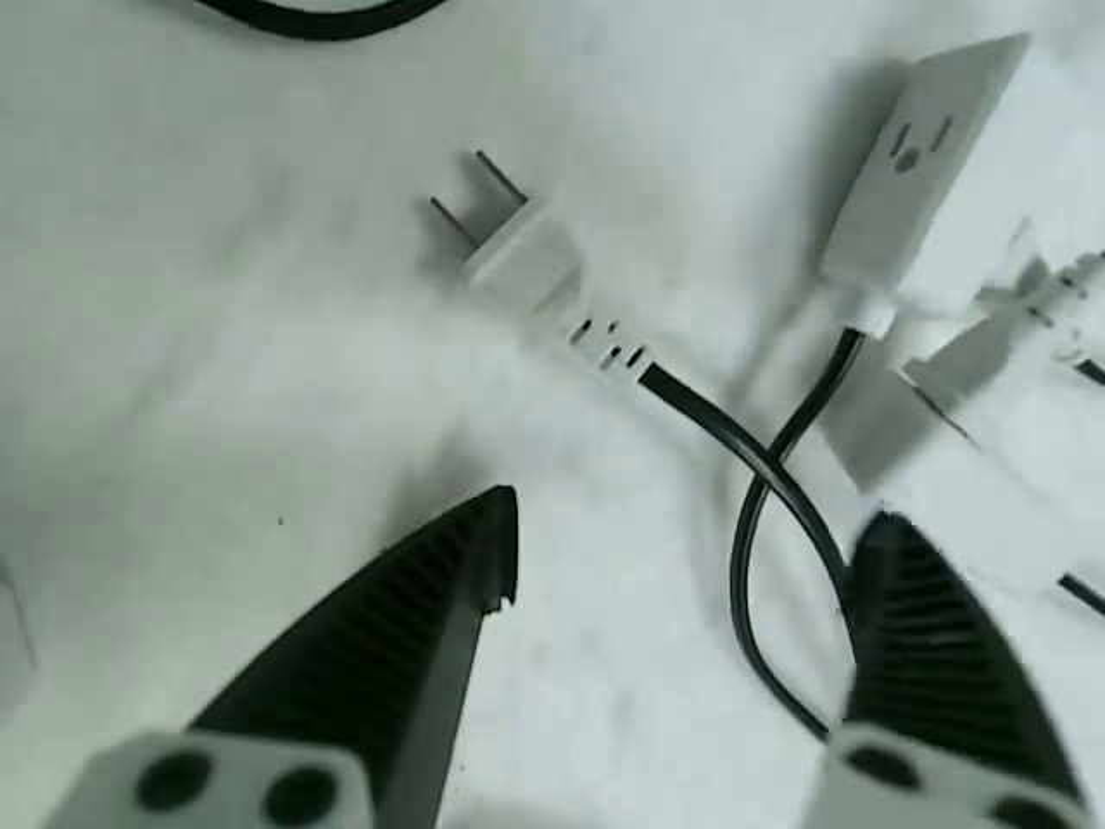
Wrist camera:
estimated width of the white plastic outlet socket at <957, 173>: 3.3 cm
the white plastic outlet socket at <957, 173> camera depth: 14.0 cm
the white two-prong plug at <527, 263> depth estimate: 15.5 cm
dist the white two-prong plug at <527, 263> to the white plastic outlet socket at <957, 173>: 7.9 cm
